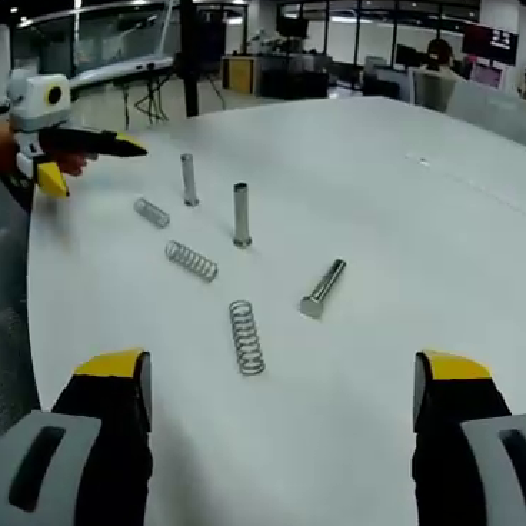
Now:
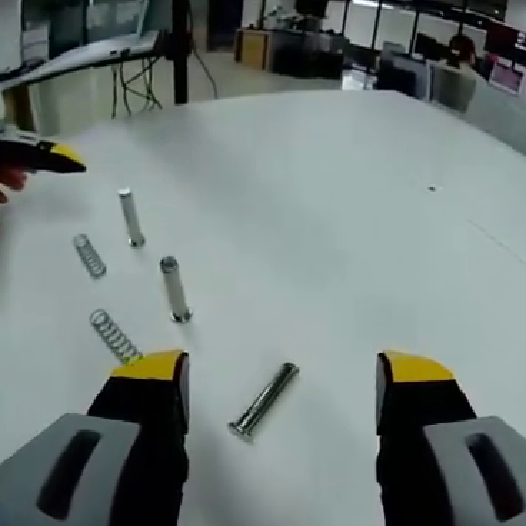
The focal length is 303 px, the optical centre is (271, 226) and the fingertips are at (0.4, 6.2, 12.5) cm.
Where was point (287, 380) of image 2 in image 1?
[339, 270]
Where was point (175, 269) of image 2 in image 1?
[245, 191]
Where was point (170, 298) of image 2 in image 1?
[238, 221]
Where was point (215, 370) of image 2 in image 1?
[279, 273]
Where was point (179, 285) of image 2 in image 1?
[246, 208]
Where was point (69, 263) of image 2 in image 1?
[132, 223]
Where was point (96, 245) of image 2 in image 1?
[155, 209]
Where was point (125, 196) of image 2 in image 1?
[185, 158]
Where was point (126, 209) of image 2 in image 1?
[185, 172]
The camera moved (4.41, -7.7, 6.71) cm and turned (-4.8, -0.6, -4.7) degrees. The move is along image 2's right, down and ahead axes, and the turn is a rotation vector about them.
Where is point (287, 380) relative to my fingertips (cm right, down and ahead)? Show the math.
In image 1: (339, 270)
Lens distortion: too large to triangulate
Depth by eye ≈ 17.4 cm
Right of the camera ≈ 1.0 cm
Down from the camera ≈ 9.7 cm
Offset = (right, down, depth) − fingertips = (1.0, 9.7, 17.4) − (0.4, 6.2, 12.5) = (0.6, 3.5, 4.9) cm
Is that point where the fingertips would close? no
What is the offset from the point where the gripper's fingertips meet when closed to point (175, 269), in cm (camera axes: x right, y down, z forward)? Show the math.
In image 1: (245, 191)
Lens distortion: small
Corrected for the turn = (245, 191) rotated by (4.8, 0.6, 4.7) degrees = (252, 163)
Shift in y = 163 − 269 = -106 px
Pixels from centre = 163 − 226 = -63 px
Depth = (focal length × move down − pixels from centre × move ahead) ÷ shift = (303 × (-7.7) − (-63) × 6.71) ÷ (-106) = (-2333.1 − (-422.73)) ÷ (-106) = -1910.37 ÷ (-106) = 18.0 cm
Right of the camera ≈ -6.0 cm
Down from the camera ≈ 2.7 cm
Offset = (right, down, depth) − fingertips = (-6.0, 2.7, 18.0) − (0.4, 6.2, 12.5) = (-6.4, -3.5, 5.5) cm
Is that point where the fingertips would close? no
